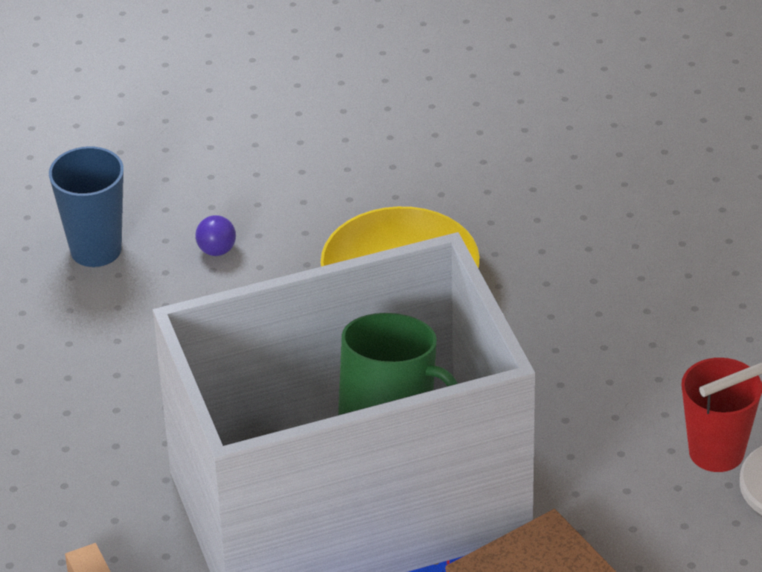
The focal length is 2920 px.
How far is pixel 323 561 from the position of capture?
2.69 metres

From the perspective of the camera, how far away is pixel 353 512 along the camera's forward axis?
2.66 m

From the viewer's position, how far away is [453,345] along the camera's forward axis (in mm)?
2835

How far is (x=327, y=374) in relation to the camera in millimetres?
2806

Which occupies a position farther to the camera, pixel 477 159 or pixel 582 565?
pixel 477 159

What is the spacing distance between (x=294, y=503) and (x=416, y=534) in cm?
14.3

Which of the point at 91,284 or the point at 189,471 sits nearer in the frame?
the point at 189,471

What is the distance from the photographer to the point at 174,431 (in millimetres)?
2745

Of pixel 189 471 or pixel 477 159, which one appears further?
pixel 477 159

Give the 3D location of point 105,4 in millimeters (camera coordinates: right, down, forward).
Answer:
(-320, -326, 3381)

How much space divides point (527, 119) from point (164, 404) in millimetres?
651

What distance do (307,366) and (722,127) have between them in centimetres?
65.0

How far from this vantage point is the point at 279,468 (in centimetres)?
258.6

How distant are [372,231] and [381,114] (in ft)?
0.70

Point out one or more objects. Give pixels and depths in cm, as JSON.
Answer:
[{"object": "ball", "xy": [215, 235], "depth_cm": 303.4}]

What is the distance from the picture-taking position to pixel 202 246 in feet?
9.99

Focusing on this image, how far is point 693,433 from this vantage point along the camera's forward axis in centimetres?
270.5

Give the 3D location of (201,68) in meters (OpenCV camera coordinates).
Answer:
(-0.203, -0.246, 3.292)
